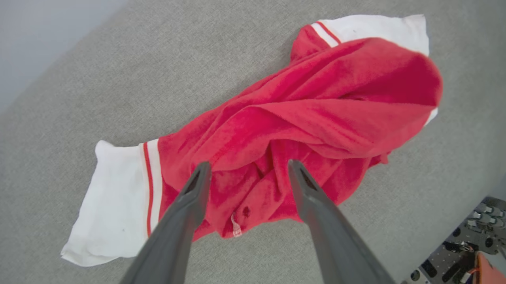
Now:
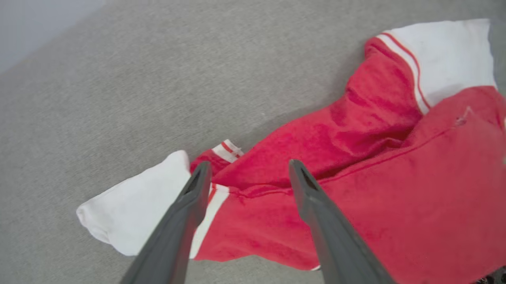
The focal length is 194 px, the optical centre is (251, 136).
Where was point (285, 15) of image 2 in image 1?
[185, 68]
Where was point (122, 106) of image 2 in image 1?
[57, 184]
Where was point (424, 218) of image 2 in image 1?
hidden
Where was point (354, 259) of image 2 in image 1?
on the gripper
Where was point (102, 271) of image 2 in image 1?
out of view
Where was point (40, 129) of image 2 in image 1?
out of view
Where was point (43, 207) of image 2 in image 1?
out of view
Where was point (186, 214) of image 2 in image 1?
on the gripper
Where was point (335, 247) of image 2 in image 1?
on the gripper
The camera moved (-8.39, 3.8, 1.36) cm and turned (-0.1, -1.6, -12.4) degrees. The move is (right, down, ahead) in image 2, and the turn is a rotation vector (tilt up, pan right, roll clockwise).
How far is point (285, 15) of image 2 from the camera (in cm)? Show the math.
In image 1: (185, 68)
Lens distortion: small
With the camera's turn undone = (185, 68) rotated by (0.1, 1.6, 12.4) degrees = (207, 56)
Shift in x = 207 - 285 = -78 px
Pixels from centre = 207 - 251 = -44 px
Depth = (focal length * move right - pixels from centre * move ahead) / shift = (194 * (-8.39) - (-44) * 1.36) / (-78) = (-1627.66 - (-59.84)) / (-78) = -1567.82 / (-78) = 20.1 cm
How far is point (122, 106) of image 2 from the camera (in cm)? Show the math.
In image 1: (57, 184)
Lens distortion: too large to triangulate
Depth by eye: about 20.0 cm
